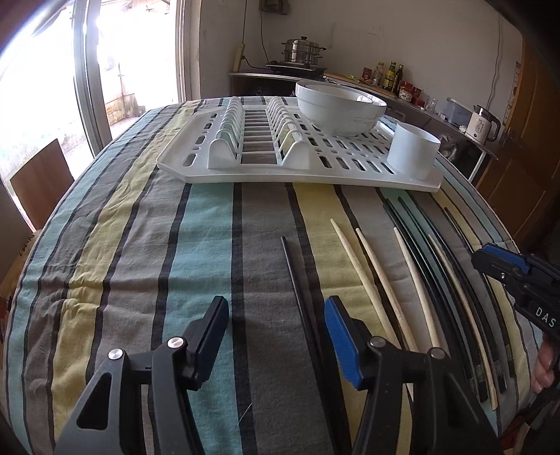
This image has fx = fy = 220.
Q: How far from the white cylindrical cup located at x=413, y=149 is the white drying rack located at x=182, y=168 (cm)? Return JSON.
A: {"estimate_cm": 28.0}
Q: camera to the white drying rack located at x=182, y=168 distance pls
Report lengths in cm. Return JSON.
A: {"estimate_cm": 20.4}
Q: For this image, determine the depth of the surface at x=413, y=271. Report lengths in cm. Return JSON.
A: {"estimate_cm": 15.5}
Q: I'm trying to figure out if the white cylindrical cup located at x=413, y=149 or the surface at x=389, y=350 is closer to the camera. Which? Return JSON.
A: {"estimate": "surface at x=389, y=350"}
